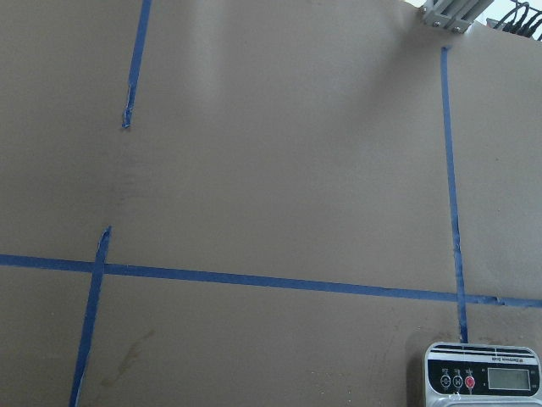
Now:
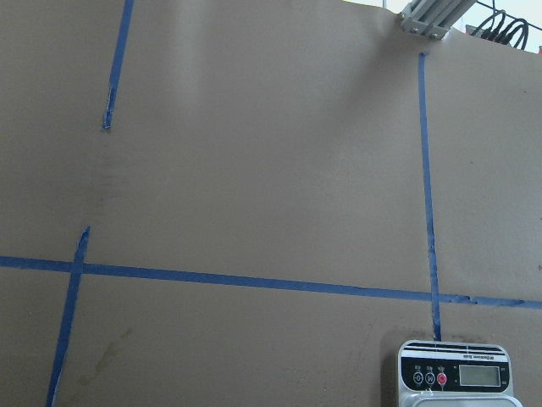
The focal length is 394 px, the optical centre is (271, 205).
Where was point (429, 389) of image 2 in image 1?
[457, 393]
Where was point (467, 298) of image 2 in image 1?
[495, 298]
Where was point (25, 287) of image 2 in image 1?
[47, 288]
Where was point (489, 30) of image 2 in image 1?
[511, 23]
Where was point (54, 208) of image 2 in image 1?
[75, 207]
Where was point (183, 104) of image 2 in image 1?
[202, 102]
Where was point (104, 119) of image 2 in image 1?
[124, 117]
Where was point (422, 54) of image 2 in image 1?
[444, 48]
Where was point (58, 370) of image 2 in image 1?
[80, 372]
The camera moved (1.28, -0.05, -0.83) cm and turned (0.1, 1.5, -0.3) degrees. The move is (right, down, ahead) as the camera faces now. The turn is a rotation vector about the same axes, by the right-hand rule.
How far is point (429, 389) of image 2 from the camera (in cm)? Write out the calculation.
Match in image 1: (457, 393)
Lens distortion: small
Without the rotation = (457, 393) rotated by (-0.1, -1.5, 0.3) degrees = (444, 393)
Shift in x = 444 - 429 = 15 px
Pixels from centre = 444 - 271 = 173 px
Depth = (focal length * move right - pixels from centre * move ahead) / shift = (394 * 1.28 - 173 * (-0.83)) / 15 = (504.32 - (-143.59)) / 15 = 647.91 / 15 = 43.2 cm
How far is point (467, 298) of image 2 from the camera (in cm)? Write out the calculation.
Match in image 1: (495, 298)
Lens distortion: small
Without the rotation = (495, 298) rotated by (-0.1, -1.5, 0.3) degrees = (481, 299)
Shift in x = 481 - 467 = 14 px
Pixels from centre = 481 - 271 = 210 px
Depth = (focal length * move right - pixels from centre * move ahead) / shift = (394 * 1.28 - 210 * (-0.83)) / 14 = (504.32 - (-174.3)) / 14 = 678.62 / 14 = 48.5 cm
